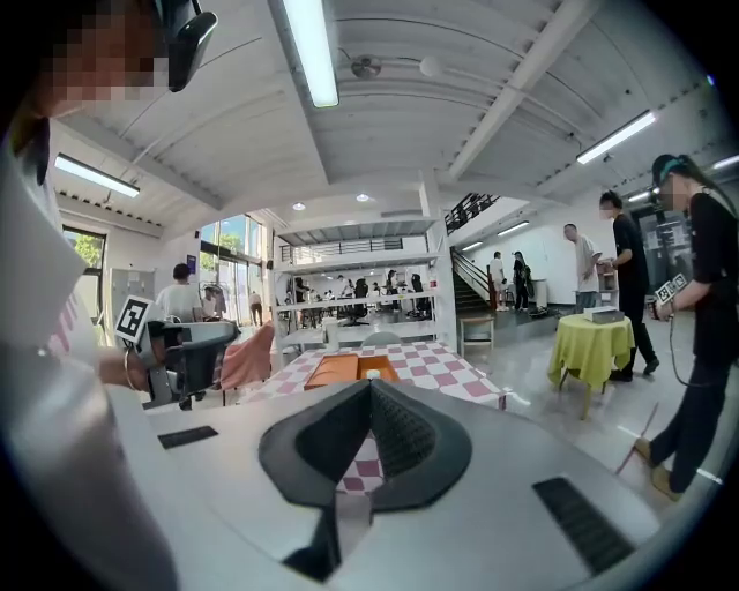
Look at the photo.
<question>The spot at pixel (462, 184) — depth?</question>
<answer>roughly 7.7 ft</answer>
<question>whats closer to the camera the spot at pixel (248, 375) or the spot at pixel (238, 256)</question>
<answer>the spot at pixel (248, 375)</answer>
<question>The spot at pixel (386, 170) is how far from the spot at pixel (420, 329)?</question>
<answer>roughly 7.9 ft</answer>
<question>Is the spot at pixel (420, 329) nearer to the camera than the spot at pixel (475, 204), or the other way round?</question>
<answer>the spot at pixel (420, 329)</answer>
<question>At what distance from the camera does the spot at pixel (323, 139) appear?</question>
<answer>roughly 5.4 ft</answer>
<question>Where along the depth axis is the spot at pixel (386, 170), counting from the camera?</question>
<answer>roughly 7.8 ft</answer>
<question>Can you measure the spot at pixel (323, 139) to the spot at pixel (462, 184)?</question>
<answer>roughly 7.1 ft</answer>
